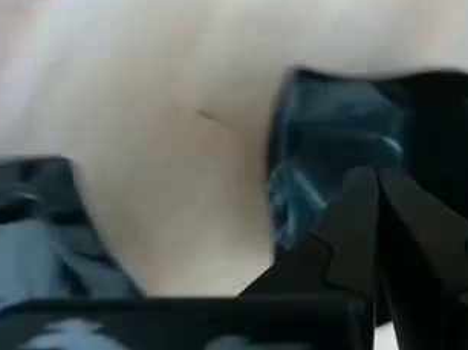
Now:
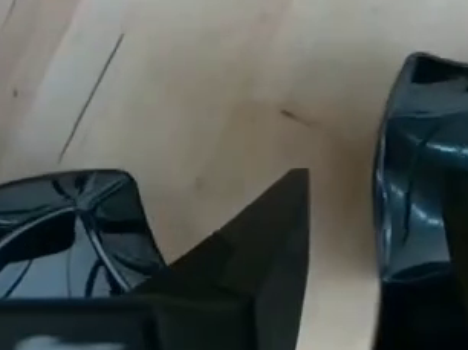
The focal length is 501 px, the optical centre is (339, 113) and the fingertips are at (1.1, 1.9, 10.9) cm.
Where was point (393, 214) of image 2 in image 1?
[296, 203]
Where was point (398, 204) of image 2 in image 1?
[301, 193]
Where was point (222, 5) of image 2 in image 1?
[149, 27]
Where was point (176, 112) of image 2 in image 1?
[110, 113]
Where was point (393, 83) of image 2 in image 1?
[277, 90]
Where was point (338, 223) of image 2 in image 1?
[246, 211]
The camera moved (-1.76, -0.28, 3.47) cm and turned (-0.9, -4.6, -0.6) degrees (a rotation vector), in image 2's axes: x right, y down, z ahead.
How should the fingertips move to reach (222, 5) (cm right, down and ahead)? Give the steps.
Same point in image 1: (149, 27)
Lens distortion: small
With the camera's turn undone = (149, 27) rotated by (0.9, 4.6, 0.6) degrees = (194, 20)
Disparity in x = 194 - 222 = -28 px
Pixels from centre = 194 - 339 = -145 px
Depth = (focal length * move right - pixels from centre * move ahead) / disparity = (501 * (-1.76) - (-145) * 3.47) / (-28) = (-881.76 - (-503.15)) / (-28) = -378.61 / (-28) = 13.5 cm
Right of the camera = (x - centre x) * depth / focal length = (222 - 339) * 13.5 / 501 = -3.2 cm
Down from the camera = (y - centre y) * depth / focal length = (5 - 113) * 13.5 / 501 = -2.9 cm
From the fingertips = (right, down, depth) - fingertips = (-3.2, -2.9, 13.5) - (1.1, 1.9, 10.9) = (-4.3, -4.8, 2.6) cm
Would closing now pinch that exact spot? no
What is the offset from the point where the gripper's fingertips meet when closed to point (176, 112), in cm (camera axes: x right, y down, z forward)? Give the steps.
Same point in image 1: (110, 113)
Lens distortion: small, but the shift is too small to rely on once the turn is undone
Depth ~ 12.8 cm
Right of the camera = (x - centre x) * depth / focal length = (176 - 339) * 12.8 / 501 = -4.2 cm
Down from the camera = (y - centre y) * depth / focal length = (112 - 113) * 12.8 / 501 = 0.0 cm
From the fingertips = (right, down, depth) - fingertips = (-4.2, 0.0, 12.8) - (1.1, 1.9, 10.9) = (-5.3, -1.9, 1.9) cm
Would closing now pinch that exact spot? no
